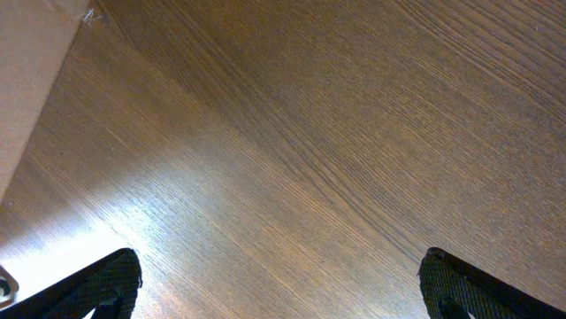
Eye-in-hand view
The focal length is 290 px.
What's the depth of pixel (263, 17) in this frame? It's about 27 cm away.
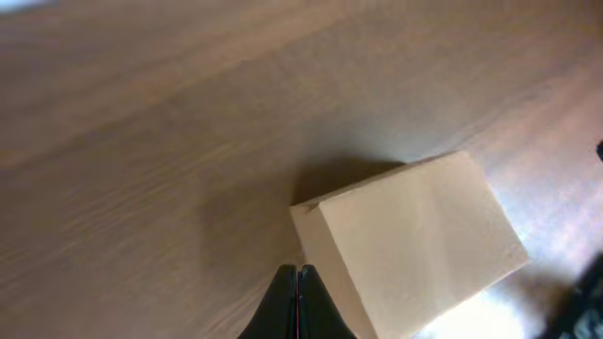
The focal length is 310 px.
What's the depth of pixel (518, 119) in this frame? It's about 54 cm away.
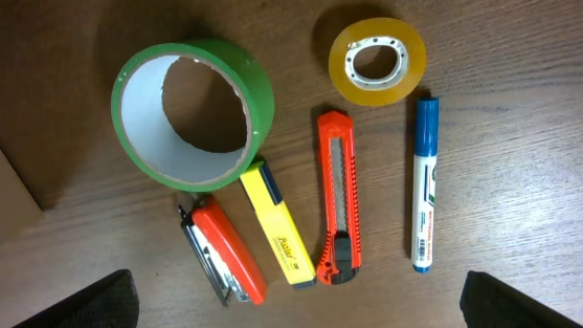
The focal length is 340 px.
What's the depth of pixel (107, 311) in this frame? It's about 8 cm away.
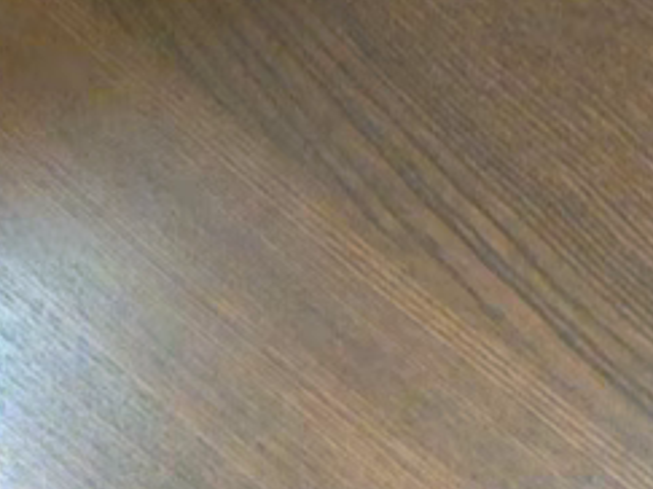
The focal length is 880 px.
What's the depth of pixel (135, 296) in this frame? It's about 31 cm away.
